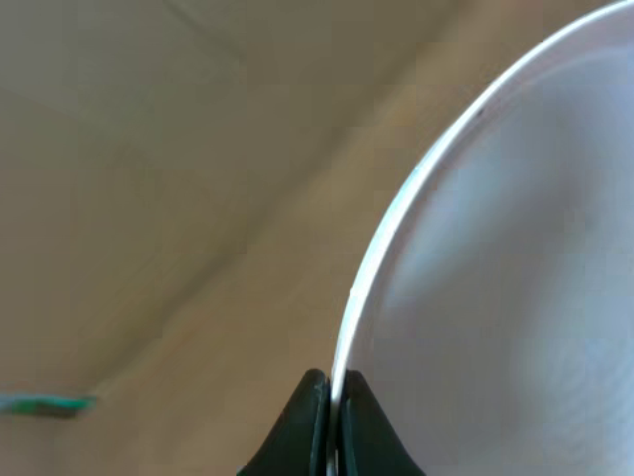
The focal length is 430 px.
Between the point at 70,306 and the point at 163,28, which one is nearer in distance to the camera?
the point at 163,28

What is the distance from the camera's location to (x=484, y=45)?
0.45 m

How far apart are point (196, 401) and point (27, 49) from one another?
459 millimetres

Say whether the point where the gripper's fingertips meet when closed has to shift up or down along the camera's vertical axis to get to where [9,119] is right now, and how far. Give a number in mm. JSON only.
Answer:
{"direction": "up", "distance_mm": 150}

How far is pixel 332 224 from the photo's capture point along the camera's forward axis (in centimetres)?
52.6

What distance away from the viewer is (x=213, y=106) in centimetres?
48.2

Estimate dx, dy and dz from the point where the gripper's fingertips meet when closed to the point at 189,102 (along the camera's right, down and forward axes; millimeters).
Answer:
(-141, -181, 375)

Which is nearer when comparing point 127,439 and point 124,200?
point 124,200

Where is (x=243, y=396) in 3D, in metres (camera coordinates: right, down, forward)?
(-0.090, 0.195, 0.533)

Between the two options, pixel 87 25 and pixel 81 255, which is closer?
pixel 87 25

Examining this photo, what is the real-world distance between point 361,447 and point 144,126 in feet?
1.58

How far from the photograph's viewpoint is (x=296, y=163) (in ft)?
1.88

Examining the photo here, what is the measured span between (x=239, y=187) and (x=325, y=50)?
0.20m

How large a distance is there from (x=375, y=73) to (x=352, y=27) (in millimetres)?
67

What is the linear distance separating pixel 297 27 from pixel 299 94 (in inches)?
3.01

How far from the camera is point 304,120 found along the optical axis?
530 millimetres

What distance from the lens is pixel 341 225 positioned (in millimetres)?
513

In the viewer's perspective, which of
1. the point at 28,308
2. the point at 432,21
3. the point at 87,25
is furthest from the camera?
the point at 28,308

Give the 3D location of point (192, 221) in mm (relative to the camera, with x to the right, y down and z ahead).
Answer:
(-171, -23, 596)

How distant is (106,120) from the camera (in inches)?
18.04

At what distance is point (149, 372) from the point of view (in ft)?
2.43

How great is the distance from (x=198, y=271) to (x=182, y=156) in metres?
0.22

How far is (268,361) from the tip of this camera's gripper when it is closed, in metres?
0.45

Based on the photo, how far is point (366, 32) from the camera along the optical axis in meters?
0.47

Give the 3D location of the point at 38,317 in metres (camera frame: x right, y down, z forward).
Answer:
(-0.412, 0.119, 0.647)

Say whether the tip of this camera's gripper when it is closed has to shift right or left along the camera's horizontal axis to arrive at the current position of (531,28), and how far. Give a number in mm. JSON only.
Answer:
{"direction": "right", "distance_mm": 208}

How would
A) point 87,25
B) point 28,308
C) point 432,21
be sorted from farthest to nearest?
point 28,308, point 432,21, point 87,25
